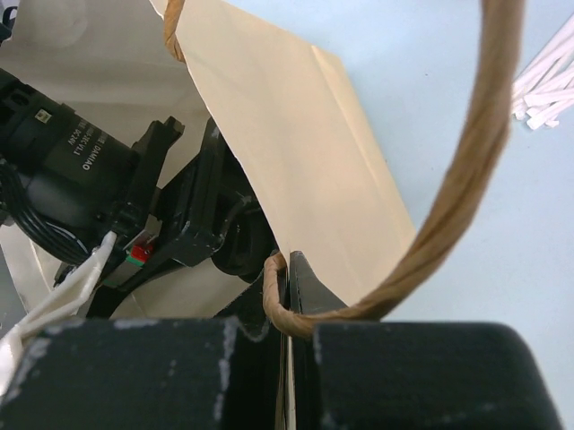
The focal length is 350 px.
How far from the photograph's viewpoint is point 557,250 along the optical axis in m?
0.398

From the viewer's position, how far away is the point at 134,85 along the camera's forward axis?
9.85 inches

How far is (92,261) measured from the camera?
0.144m

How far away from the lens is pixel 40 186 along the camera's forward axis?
14.6 centimetres

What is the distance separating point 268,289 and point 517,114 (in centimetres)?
43.4

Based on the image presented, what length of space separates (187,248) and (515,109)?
0.427 metres

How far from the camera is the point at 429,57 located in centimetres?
41.7

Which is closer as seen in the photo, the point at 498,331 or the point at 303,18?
the point at 498,331

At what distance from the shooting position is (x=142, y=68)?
0.805ft

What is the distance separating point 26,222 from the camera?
0.479 ft

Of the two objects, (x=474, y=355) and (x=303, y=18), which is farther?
(x=303, y=18)

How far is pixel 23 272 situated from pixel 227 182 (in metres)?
0.163

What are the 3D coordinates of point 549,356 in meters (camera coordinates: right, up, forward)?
(0.291, -0.157, 0.390)

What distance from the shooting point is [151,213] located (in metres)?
0.162

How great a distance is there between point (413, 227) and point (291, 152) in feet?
0.774

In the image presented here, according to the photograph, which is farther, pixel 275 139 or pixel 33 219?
pixel 275 139

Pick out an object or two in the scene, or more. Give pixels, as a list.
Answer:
- twisted paper handle [449,206]

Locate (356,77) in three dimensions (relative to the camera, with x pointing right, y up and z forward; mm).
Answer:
(78, 167, 416)
